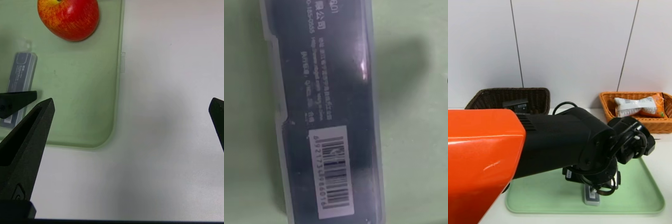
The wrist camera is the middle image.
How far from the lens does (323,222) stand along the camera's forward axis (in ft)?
0.467

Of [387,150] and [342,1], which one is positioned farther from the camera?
[387,150]

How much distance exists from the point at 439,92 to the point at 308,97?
0.053 meters

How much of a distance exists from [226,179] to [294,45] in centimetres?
6.1

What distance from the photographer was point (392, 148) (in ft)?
0.510

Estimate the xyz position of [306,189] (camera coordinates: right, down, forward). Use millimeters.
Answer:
(-11, 27, 138)

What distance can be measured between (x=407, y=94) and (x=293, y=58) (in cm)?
4.9

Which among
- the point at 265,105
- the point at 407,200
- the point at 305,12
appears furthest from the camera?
the point at 407,200

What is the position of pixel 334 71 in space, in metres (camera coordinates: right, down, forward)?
(-0.001, -0.014, 0.129)

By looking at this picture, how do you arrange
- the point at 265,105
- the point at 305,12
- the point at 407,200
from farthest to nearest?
1. the point at 407,200
2. the point at 265,105
3. the point at 305,12

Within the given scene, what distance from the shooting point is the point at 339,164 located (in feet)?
0.452

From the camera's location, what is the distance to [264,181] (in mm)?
151

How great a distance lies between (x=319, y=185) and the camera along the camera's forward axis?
0.138m

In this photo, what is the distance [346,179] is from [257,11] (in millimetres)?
67

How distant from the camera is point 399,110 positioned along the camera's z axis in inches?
5.97

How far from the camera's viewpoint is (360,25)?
0.127 m

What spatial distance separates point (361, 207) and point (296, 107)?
0.146 feet

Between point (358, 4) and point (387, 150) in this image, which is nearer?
point (358, 4)

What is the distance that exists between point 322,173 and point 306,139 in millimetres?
14

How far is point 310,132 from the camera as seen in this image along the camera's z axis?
0.434 ft

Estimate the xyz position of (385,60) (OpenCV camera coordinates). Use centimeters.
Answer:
(1.8, -1.9, 14.5)

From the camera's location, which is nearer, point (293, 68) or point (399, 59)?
point (293, 68)

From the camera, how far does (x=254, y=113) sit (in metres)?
0.142
